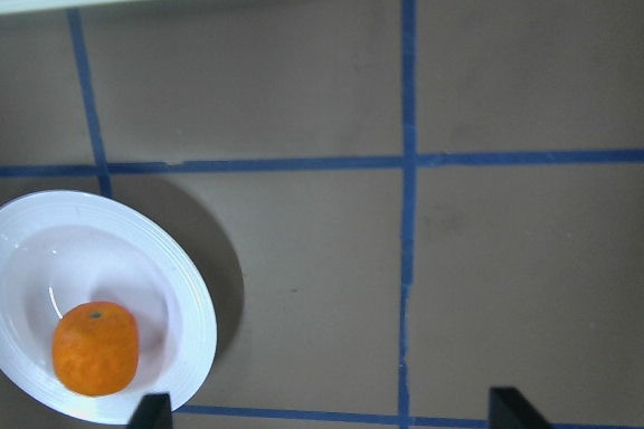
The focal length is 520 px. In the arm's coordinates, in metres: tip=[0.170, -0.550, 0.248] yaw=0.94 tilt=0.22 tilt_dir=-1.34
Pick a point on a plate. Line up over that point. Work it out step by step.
Plate: at (54, 251)
Spot straight below the gripper: (351, 197)
Error right in the picture ≈ -0.248 m
Error up in the picture ≈ -0.046 m
Picture right, in the arm's axes = (cos(yaw), sin(yaw)) = (cos(0.94), sin(0.94)) = (0.590, 0.808)
Picture up, in the arm's axes = (-sin(yaw), cos(yaw)) = (-0.808, 0.590)
Move = error right · picture right + error up · picture up = -0.248 · (0.590, 0.808) + (-0.046) · (-0.808, 0.590) = (-0.109, -0.228) m
New position = tip + move = (0.170, -0.550) + (-0.109, -0.228) = (0.061, -0.778) m
Length of the move = √((-0.109)² + (-0.228)²) = 0.253 m
Lined up already (within 0.02 m)? 0.253 ≥ 0.02, so no
